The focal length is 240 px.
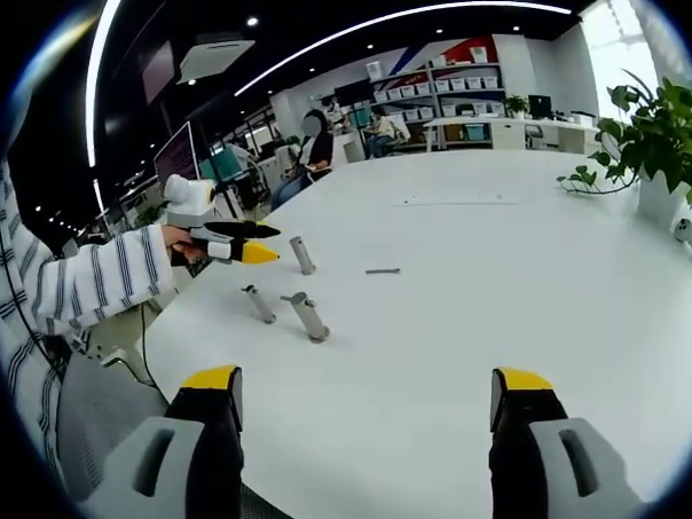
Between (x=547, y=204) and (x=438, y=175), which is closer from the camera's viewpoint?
(x=547, y=204)

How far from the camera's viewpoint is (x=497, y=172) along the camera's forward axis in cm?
58.0

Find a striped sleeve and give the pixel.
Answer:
(100, 286)

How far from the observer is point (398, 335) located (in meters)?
0.25

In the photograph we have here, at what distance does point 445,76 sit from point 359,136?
242.6cm

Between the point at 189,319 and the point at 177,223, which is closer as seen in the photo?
the point at 177,223

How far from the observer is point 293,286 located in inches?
15.38

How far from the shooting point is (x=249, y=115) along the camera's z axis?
517.4cm

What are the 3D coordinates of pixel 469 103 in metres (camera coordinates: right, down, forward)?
(2.467, -3.203, 3.738)

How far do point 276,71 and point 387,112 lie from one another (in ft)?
9.47

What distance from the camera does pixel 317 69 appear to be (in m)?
4.58

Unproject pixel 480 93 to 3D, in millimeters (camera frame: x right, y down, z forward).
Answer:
(2655, -3371, 3474)

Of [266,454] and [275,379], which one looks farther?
[275,379]

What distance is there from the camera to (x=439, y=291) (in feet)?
0.94

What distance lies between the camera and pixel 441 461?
0.419 feet

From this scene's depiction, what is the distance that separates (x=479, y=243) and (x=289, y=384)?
1.089 feet

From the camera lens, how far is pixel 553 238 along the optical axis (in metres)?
0.29

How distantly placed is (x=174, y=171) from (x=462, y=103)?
204.63 inches
